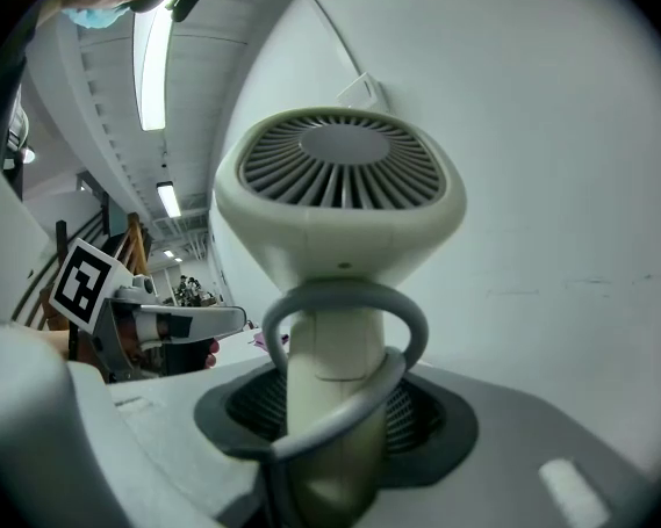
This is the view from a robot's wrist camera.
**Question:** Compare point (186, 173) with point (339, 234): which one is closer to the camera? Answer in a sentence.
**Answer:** It looks like point (339, 234) is nearer.

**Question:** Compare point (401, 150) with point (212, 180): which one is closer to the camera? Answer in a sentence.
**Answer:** It looks like point (401, 150) is nearer.

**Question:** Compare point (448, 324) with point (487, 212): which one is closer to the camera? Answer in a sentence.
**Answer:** It looks like point (487, 212) is nearer.

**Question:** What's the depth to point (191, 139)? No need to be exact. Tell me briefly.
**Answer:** About 1450 mm from the camera.

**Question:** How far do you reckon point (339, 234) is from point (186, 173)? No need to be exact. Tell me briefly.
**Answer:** 3189 mm

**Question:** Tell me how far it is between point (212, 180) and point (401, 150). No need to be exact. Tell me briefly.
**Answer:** Just about 2898 mm.

